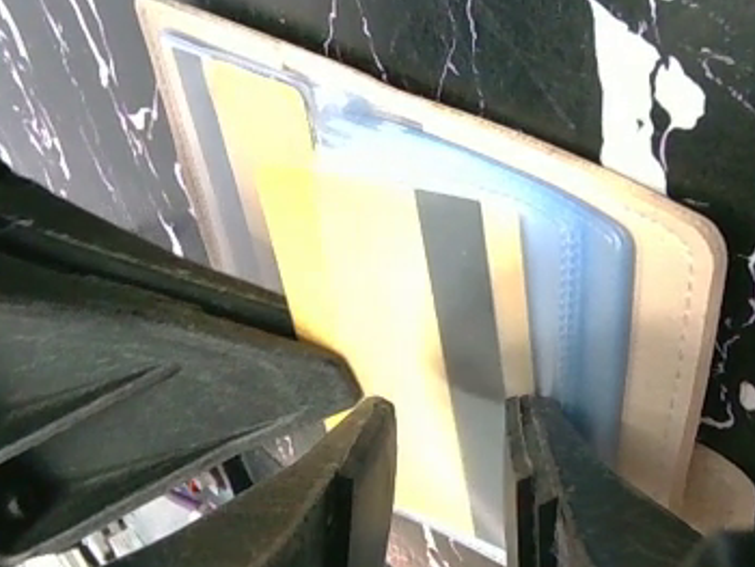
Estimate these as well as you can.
Euclidean distance to the gold card seen at (376, 328) from fingertips (meters)	0.026
side offset the holder seen at (667, 285) (meters; use signs: + is left)	-0.031
